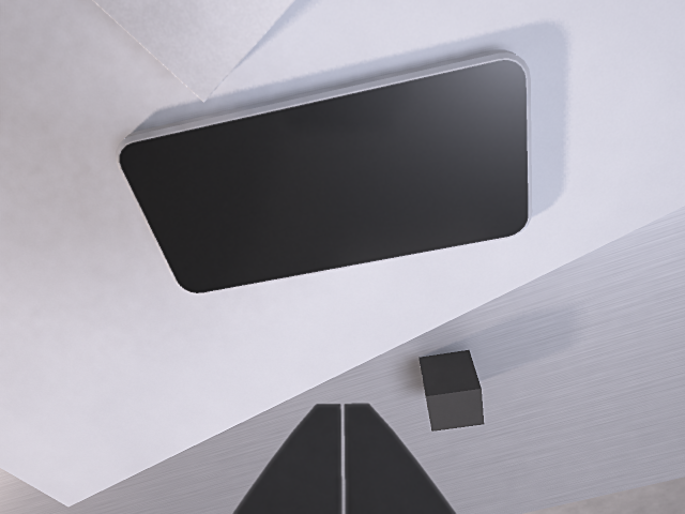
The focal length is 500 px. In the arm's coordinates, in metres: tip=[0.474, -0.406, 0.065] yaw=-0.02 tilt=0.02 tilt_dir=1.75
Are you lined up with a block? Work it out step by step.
Block: at (452, 390)
Going straight down, the gripper lands at: (341, 198)
Gap right in the picture: about 0.051 m
Gap up in the picture: about -0.091 m
Picture right, in the arm's axes = (cos(yaw), sin(yaw)) = (cos(-0.02), sin(-0.02)) = (1.000, -0.020)
Picture up, in the arm's axes = (-sin(yaw), cos(yaw)) = (0.020, 1.000)
Move = gap right * picture right + gap up * picture up = 0.051 * (1.000, -0.020) + (-0.091) * (0.020, 1.000) = (0.049, -0.092) m
Goal = tip + move = (0.474, -0.406) + (0.049, -0.092) = (0.523, -0.498) m
Distance to move = sqrt(0.049^2 + (-0.092)^2) = 0.104 m
Lined up (within 0.02 m)? 0.104 >= 0.02, so no
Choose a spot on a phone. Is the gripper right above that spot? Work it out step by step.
Phone: at (339, 175)
Going straight down, the gripper lands at: (341, 198)
Gap right in the picture: about -0.001 m
Gap up in the picture: about 0.009 m
Picture right, in the arm's axes = (cos(yaw), sin(yaw)) = (cos(-0.02), sin(-0.02)) = (1.000, -0.020)
Picture up, in the arm's axes = (-sin(yaw), cos(yaw)) = (0.020, 1.000)
Move = gap right * picture right + gap up * picture up = -0.001 * (1.000, -0.020) + 0.009 * (0.020, 1.000) = (-0.001, 0.009) m
Goal = tip + move = (0.474, -0.406) + (-0.001, 0.009) = (0.473, -0.397) m
Distance to move = sqrt((-0.001)^2 + 0.009^2) = 0.009 m
Lined up (within 0.02 m)? 0.009 < 0.02, so yes
